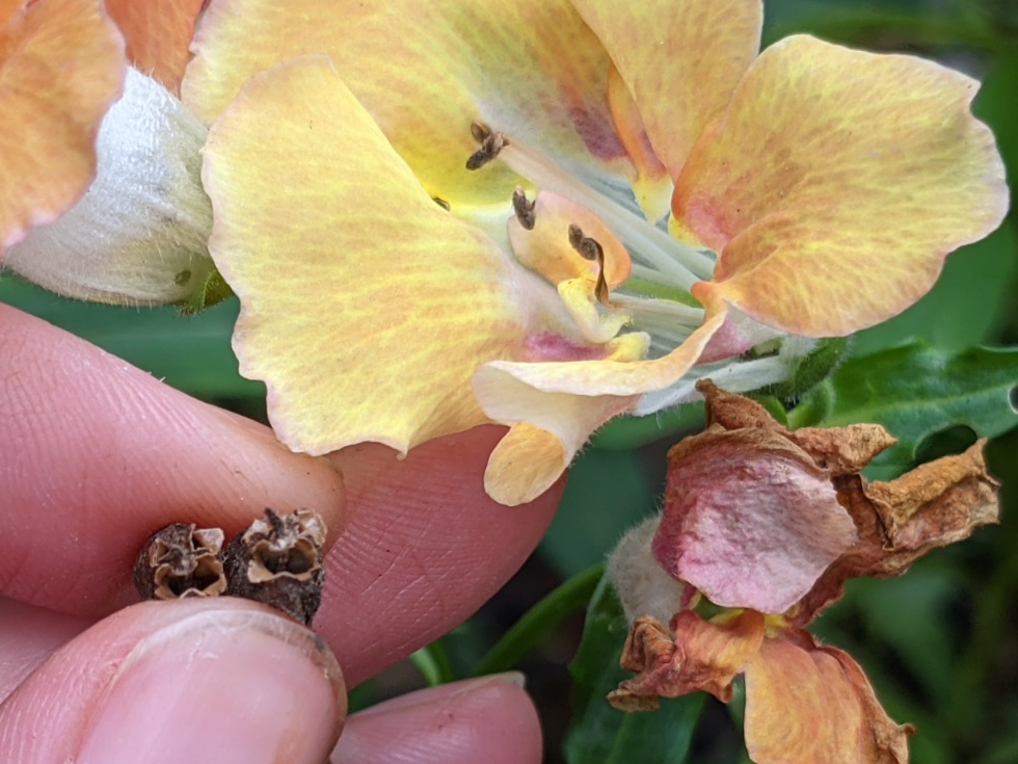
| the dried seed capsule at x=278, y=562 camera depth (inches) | 4.0 |
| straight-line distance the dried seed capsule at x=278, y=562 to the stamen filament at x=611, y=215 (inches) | 1.1 |
